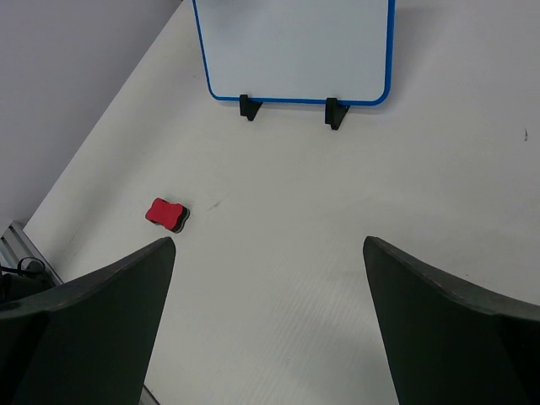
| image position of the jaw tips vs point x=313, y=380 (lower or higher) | higher |
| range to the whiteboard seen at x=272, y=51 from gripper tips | 15 inches |
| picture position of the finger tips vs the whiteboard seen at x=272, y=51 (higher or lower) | lower |
